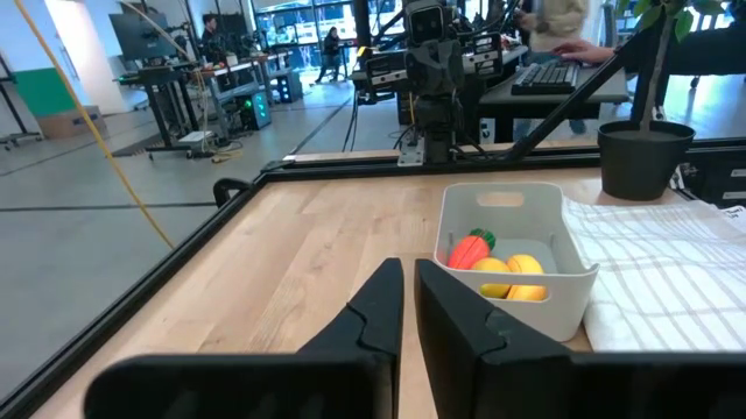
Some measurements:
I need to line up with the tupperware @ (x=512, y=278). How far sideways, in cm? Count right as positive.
+10.0

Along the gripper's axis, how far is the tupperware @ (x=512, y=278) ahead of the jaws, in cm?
17.4

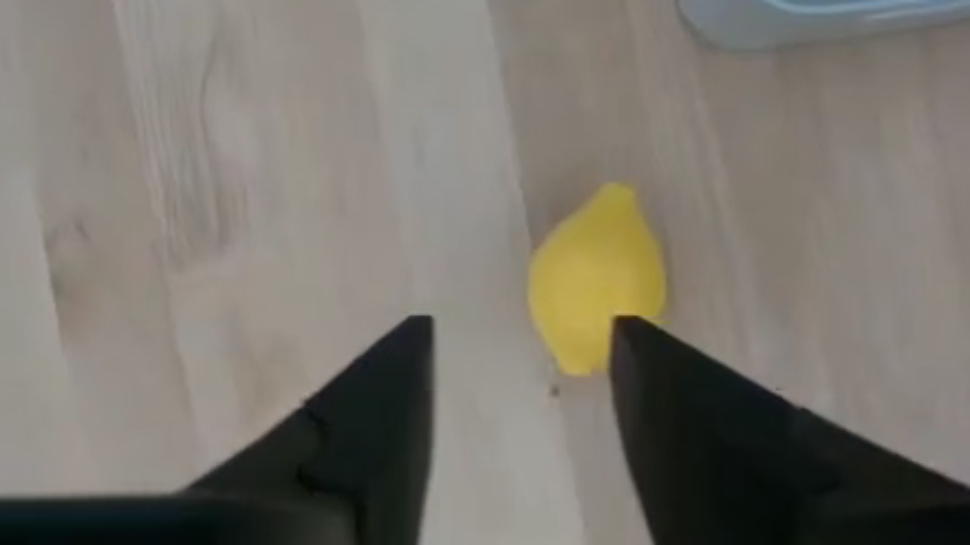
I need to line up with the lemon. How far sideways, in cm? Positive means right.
+2.8

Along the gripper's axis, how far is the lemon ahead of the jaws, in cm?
10.1

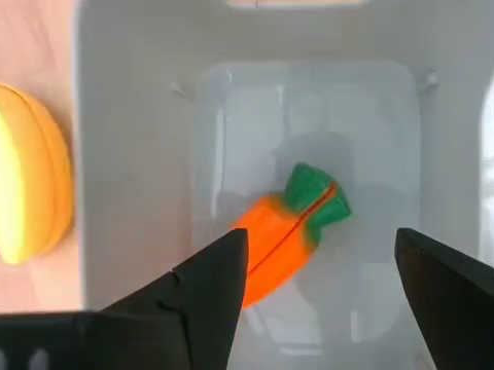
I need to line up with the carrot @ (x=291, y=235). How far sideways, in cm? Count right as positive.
-1.2

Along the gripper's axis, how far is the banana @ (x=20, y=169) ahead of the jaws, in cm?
5.4

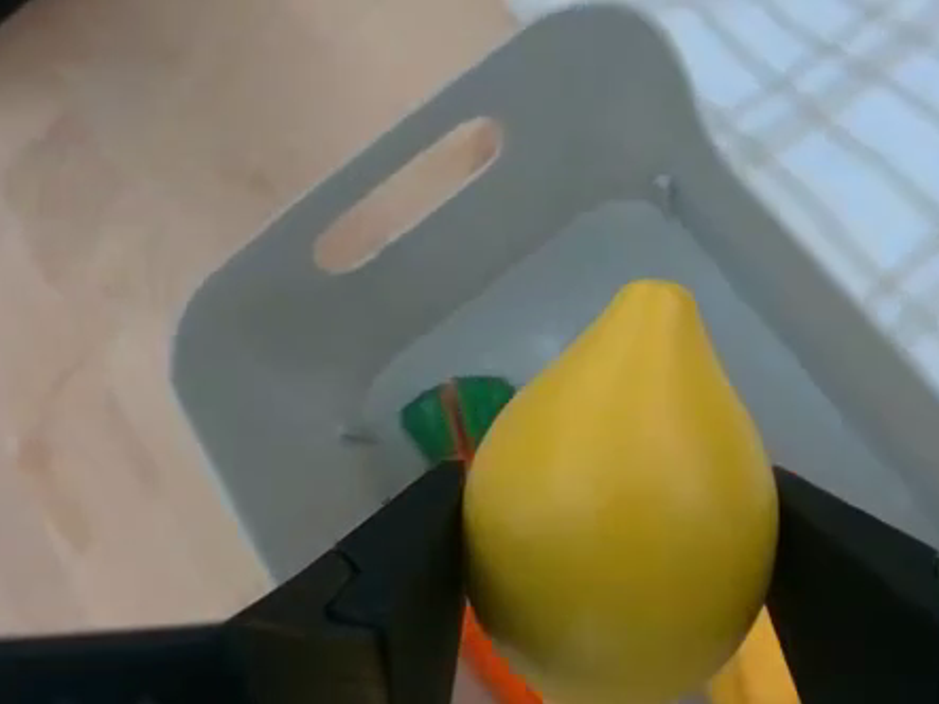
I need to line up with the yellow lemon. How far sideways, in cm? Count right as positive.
-0.4

